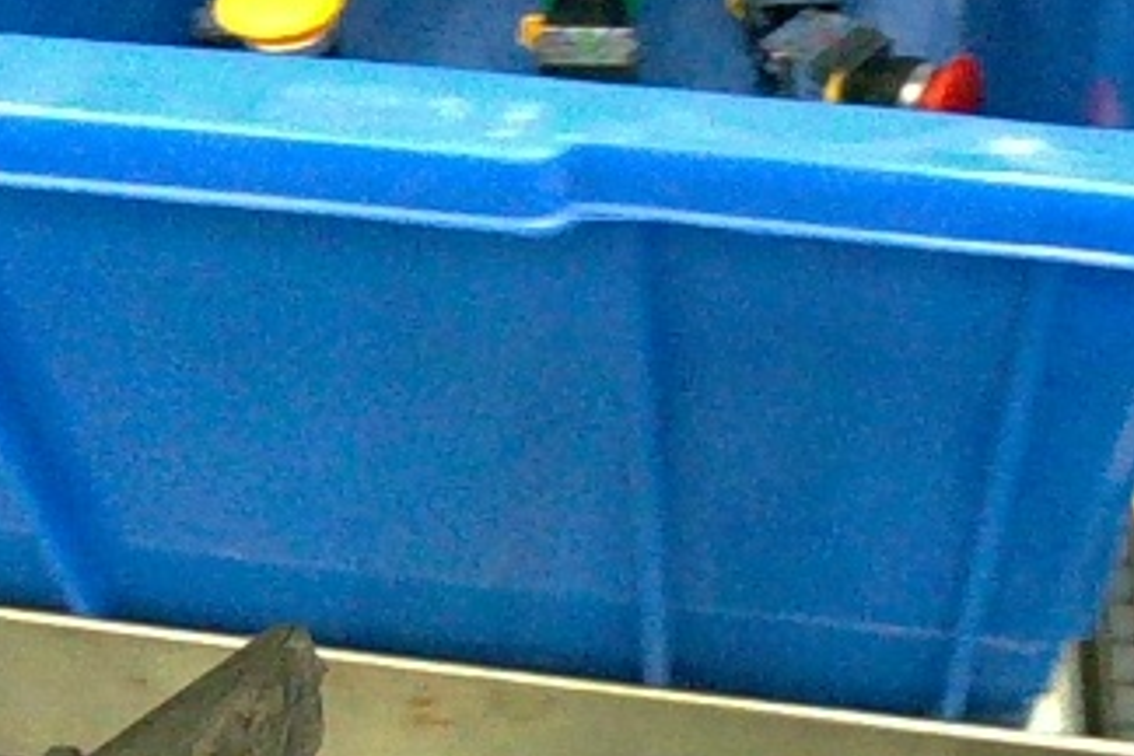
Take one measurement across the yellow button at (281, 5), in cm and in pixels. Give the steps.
True size ≈ 4.6 cm
Edge pixels: (215, 5), (344, 5)
Apparent size = 344 − 215 = 129 px
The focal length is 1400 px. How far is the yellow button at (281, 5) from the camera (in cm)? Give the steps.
Depth = focal length × true size / apparent size = 1400 × 4.6 / 129 = 49.9 cm
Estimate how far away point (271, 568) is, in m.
0.31
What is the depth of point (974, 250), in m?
0.21
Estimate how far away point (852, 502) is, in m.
0.28
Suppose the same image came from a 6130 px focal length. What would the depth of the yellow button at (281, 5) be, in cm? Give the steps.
Depth = focal length × true size / apparent size = 6130 × 4.6 / 129 = 218.6 cm
